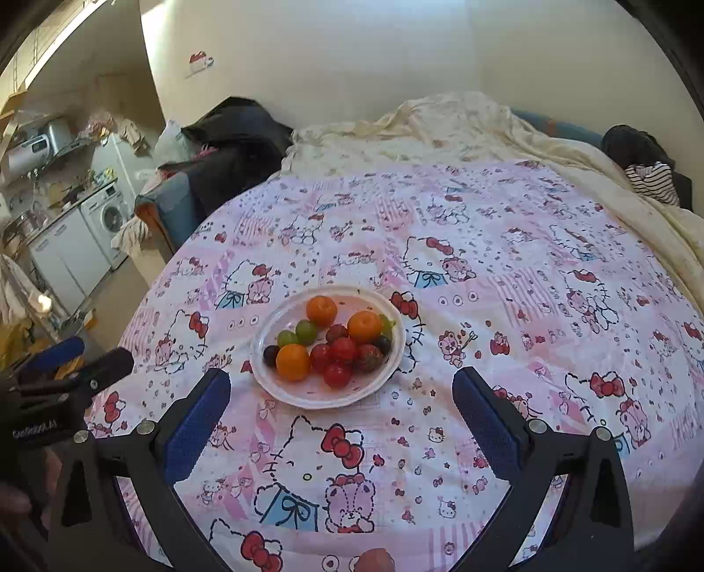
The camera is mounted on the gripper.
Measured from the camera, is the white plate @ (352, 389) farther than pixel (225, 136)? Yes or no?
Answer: no
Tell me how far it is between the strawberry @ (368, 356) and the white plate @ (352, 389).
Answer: Best guess: 1.7 in.
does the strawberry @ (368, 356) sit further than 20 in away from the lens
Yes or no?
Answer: no
